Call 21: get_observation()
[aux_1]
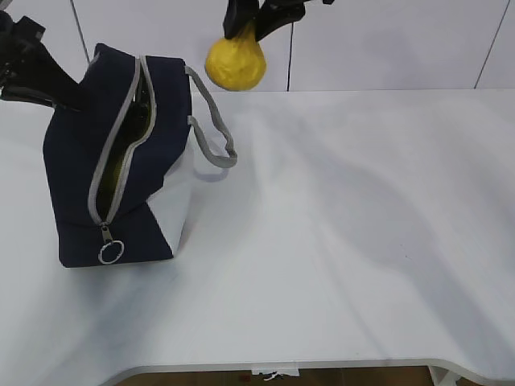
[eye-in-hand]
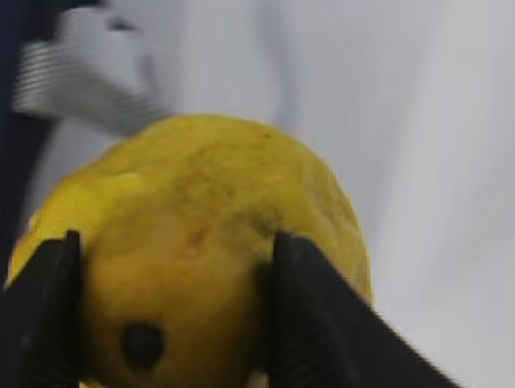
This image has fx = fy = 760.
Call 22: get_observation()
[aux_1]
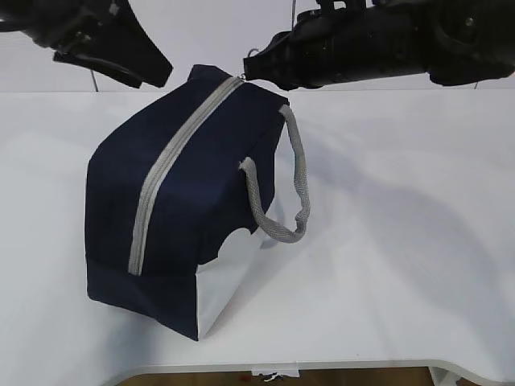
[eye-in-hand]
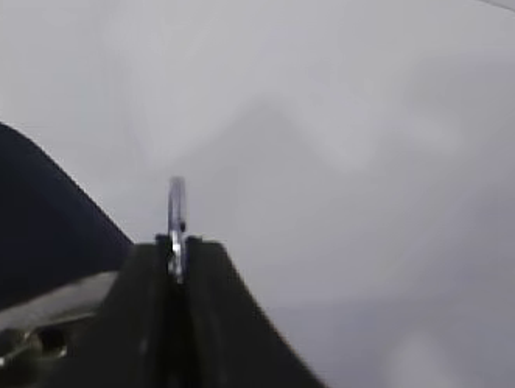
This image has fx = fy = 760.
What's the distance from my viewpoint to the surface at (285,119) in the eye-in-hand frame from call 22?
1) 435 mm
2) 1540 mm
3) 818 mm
1
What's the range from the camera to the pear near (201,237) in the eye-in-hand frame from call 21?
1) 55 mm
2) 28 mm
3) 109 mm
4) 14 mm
3
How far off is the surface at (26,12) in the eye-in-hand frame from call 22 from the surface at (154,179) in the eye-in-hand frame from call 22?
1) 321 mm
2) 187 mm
2
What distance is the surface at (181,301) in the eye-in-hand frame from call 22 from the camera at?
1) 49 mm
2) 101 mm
2
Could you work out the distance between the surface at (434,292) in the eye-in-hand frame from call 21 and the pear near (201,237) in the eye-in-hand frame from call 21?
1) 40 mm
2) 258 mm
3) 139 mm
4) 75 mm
2
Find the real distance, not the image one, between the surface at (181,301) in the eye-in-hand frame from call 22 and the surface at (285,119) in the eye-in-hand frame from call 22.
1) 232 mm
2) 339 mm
2
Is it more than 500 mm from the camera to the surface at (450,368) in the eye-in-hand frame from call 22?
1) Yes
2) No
2
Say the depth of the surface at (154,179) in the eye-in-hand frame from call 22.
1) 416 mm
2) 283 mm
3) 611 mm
1
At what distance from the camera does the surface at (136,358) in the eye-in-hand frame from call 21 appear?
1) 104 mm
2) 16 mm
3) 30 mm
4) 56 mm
1
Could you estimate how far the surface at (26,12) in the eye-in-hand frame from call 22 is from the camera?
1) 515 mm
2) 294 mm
1
